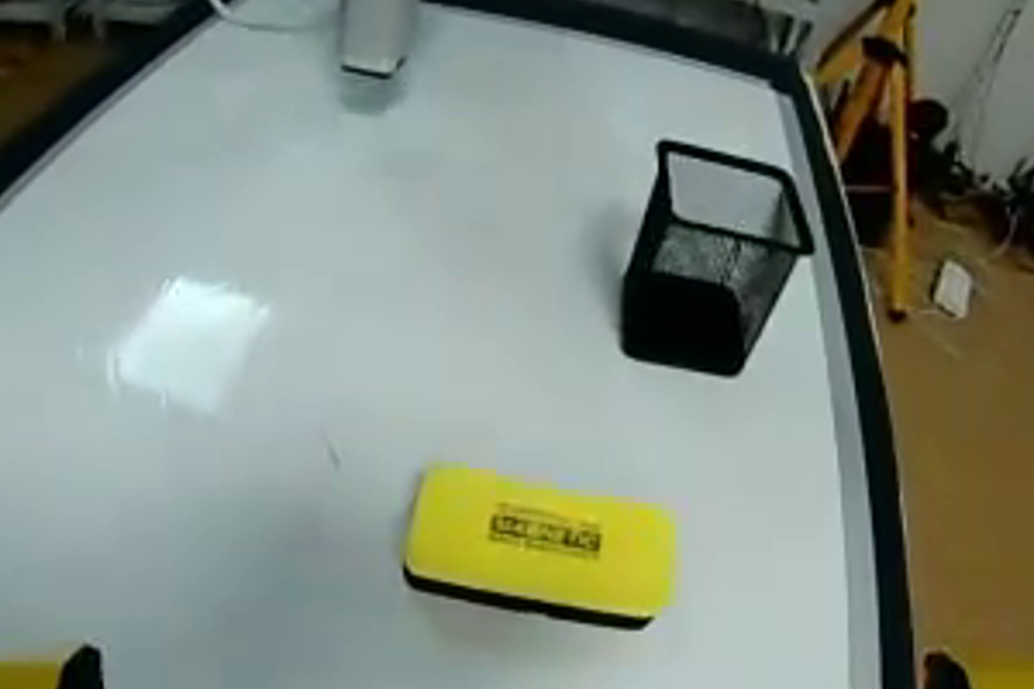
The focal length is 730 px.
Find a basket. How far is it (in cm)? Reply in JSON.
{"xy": [722, 242], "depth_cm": 32.9}
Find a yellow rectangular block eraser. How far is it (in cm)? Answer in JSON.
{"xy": [491, 539], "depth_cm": 28.6}
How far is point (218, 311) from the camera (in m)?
0.381
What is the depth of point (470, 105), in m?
0.562
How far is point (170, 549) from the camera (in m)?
0.284
